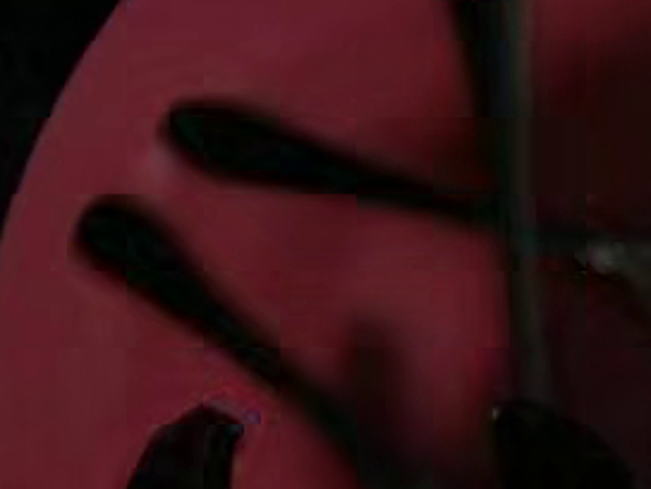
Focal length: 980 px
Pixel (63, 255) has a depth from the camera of 222 millimetres.
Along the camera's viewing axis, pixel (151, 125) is 223 millimetres out.
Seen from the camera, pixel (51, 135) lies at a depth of 223 millimetres.
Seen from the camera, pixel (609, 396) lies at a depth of 173 millimetres.
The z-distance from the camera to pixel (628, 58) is 185 millimetres.
